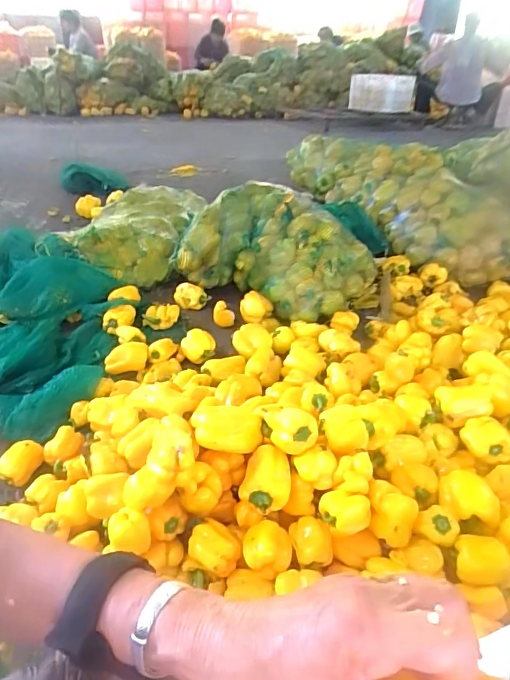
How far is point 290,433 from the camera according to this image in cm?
79.4

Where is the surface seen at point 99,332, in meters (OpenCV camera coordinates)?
(-0.450, -0.020, 1.340)

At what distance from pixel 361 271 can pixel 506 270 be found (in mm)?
567

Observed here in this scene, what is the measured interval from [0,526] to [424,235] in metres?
1.743

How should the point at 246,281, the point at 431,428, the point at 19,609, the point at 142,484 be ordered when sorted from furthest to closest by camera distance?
1. the point at 246,281
2. the point at 431,428
3. the point at 142,484
4. the point at 19,609

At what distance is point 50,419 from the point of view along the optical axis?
1045 mm

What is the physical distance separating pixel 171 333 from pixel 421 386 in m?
0.720

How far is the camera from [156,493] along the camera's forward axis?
757 millimetres

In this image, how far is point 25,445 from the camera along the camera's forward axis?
944 mm

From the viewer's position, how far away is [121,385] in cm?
111.6

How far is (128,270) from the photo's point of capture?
1594mm

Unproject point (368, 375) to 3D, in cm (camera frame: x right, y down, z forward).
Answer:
(30.1, 9.6, 124.8)

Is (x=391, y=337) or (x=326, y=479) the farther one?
(x=391, y=337)

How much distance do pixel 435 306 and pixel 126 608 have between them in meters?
1.430

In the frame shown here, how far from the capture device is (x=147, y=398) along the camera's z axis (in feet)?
3.030

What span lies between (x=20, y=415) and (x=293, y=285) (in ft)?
2.747

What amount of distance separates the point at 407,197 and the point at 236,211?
30.22 inches

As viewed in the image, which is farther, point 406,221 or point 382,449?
point 406,221

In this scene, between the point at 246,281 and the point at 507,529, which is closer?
the point at 507,529

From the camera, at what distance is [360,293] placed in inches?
60.86

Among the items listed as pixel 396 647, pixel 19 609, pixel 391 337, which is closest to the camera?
pixel 396 647

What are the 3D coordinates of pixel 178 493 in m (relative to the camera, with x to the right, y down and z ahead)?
(-0.132, 0.264, 0.785)

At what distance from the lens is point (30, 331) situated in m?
1.276
